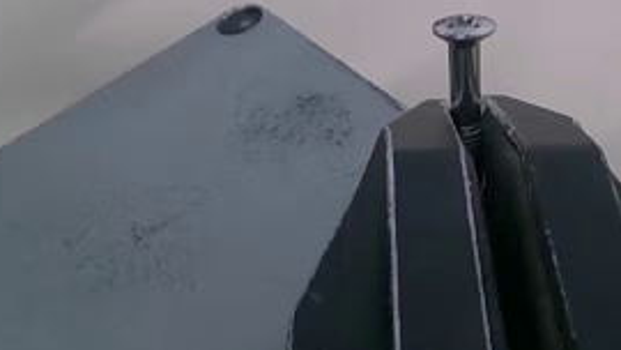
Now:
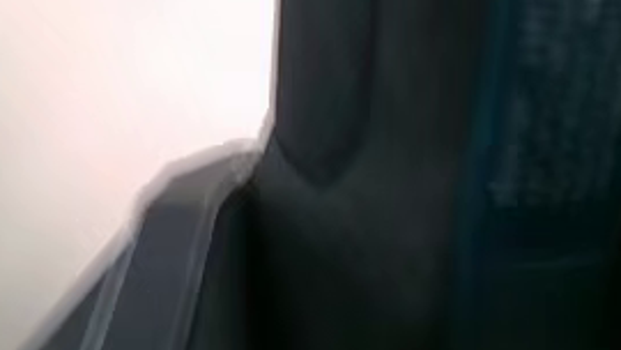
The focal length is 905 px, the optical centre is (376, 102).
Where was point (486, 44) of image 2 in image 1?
moved
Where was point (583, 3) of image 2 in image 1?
moved
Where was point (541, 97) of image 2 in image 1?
moved
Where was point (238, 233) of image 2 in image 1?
on the gripper
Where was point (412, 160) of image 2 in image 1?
moved
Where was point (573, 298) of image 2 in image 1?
on the gripper
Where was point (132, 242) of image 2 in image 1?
on the gripper
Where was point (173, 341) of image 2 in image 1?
on the gripper
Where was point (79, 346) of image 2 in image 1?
on the gripper
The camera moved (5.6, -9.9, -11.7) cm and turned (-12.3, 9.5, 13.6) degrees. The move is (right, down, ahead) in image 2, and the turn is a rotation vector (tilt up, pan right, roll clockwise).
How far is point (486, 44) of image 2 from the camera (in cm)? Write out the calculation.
Same point in image 1: it moved, so can't triangulate
Depth by eye ~ 6.2 cm
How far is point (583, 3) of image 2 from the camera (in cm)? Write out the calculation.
Same point in image 1: it moved, so can't triangulate
Depth by eye ~ 6.2 cm
